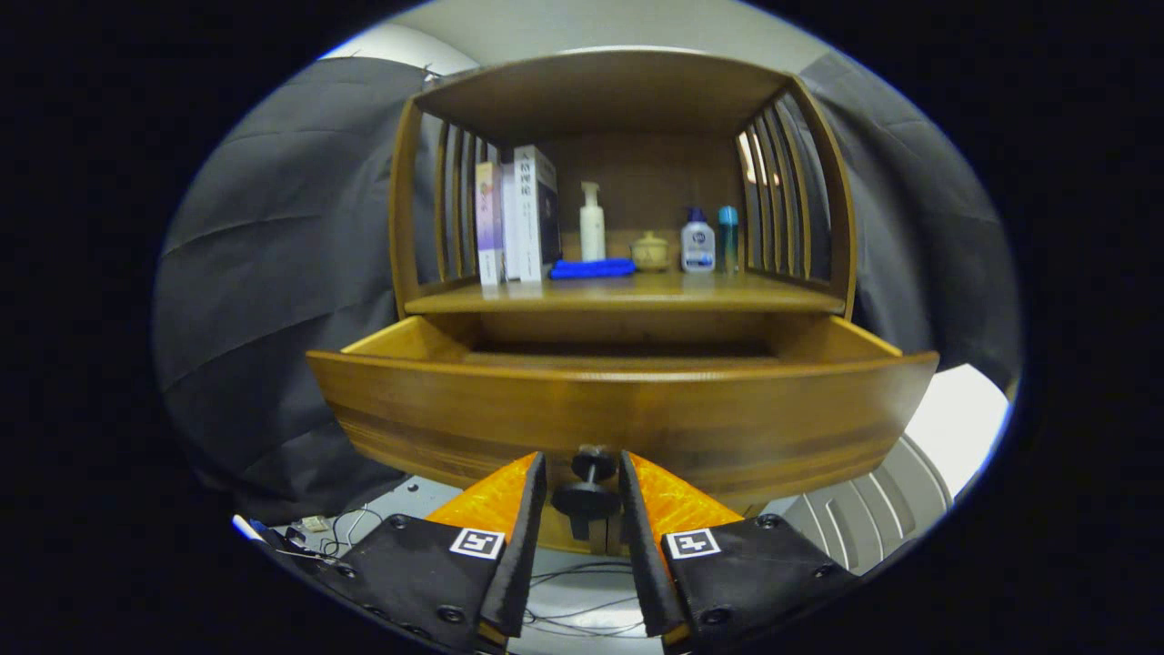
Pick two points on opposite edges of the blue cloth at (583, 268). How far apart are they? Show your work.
Real size ≈ 13.2 cm
Opposite edges: (550, 270), (634, 267)
Size in the image = √((634 - 550)² + (270 - 267)²) = 84 px
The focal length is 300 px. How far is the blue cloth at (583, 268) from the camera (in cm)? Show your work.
Depth = focal length · real size / size in the image = 300 · 13.2 / 84 = 47.1 cm
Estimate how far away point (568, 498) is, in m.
0.118
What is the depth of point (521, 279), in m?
0.448
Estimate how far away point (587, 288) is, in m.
0.342
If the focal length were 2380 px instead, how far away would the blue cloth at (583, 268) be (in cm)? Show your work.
Depth = focal length · real size / size in the image = 2380 · 13.2 / 84 = 374.0 cm
